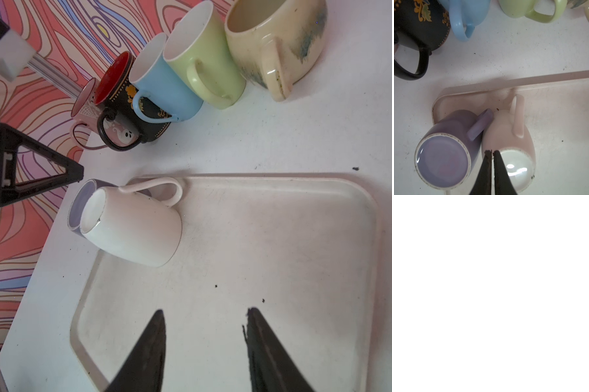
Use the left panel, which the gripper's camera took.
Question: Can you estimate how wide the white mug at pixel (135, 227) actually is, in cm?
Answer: The span of the white mug at pixel (135, 227) from edge to edge is 11.7 centimetres.

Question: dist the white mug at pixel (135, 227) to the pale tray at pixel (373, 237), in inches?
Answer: The 3D distance between the white mug at pixel (135, 227) and the pale tray at pixel (373, 237) comes to 8.6 inches.

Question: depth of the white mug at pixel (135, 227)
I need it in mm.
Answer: From the viewpoint of this photo, the white mug at pixel (135, 227) is 245 millimetres away.

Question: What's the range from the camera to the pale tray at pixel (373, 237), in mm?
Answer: From the viewpoint of this photo, the pale tray at pixel (373, 237) is 162 millimetres away.

